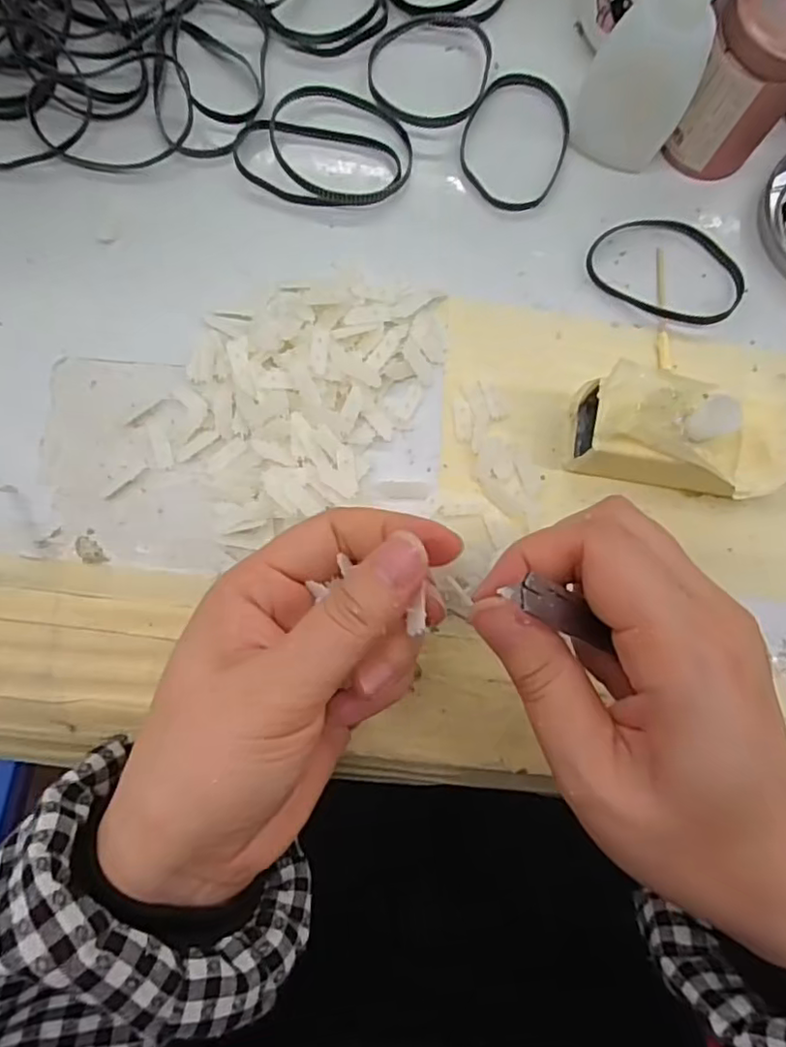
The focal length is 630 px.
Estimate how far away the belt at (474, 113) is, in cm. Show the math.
Endpoints: (514, 73), (514, 213)
Real span ≈ 6.5 cm
Apparent span = 213 − 73 = 140 px
Distance = focal length × real span / apparent span = 630 × 6.5 / 140 = 29.2 cm
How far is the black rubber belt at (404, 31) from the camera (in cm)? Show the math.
Endpoints: (367, 70), (490, 70)
Real span ≈ 5.7 cm
Apparent span = 490 − 367 = 123 px
Distance = focal length × real span / apparent span = 630 × 5.7 / 123 = 29.2 cm
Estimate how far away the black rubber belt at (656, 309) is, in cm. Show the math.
Endpoints: (595, 239), (740, 303)
Real span ≈ 7.1 cm
Apparent span = √((740 − 595)² + (303 − 239)²) = 158 px
Distance = focal length × real span / apparent span = 630 × 7.1 / 158 = 28.3 cm
